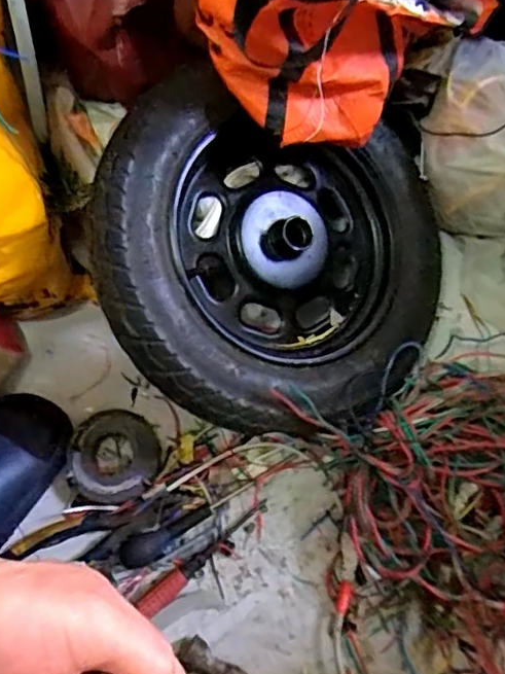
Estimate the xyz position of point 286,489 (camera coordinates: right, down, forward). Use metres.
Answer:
(0.036, 0.165, 0.681)

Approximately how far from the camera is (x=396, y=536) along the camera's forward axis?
640mm

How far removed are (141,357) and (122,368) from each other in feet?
0.53

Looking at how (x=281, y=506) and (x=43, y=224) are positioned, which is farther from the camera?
(x=281, y=506)

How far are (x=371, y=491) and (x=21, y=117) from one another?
20.97 inches

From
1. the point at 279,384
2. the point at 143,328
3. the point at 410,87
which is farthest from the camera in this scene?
the point at 410,87

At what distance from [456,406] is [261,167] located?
0.32 metres

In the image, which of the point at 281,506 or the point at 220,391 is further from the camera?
the point at 281,506

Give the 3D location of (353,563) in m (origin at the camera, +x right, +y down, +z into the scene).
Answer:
(0.102, 0.230, 0.646)

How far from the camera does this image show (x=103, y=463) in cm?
67.8

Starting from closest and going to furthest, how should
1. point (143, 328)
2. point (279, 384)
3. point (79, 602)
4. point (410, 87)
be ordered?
point (79, 602) → point (143, 328) → point (279, 384) → point (410, 87)

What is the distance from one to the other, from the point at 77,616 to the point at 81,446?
44.9 cm

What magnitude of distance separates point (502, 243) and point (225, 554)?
0.48m

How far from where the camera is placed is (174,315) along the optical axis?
549mm

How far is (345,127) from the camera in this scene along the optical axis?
1.931 ft

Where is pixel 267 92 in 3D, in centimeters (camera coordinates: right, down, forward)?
(1.4, -22.8, 55.4)

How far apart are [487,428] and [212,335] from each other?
0.951ft

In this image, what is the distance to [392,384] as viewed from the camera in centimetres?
64.2

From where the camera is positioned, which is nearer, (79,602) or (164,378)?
(79,602)

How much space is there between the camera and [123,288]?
1.743 feet

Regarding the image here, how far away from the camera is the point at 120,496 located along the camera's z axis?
65.7cm

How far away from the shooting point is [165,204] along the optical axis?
562 millimetres

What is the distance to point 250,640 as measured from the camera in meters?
0.64
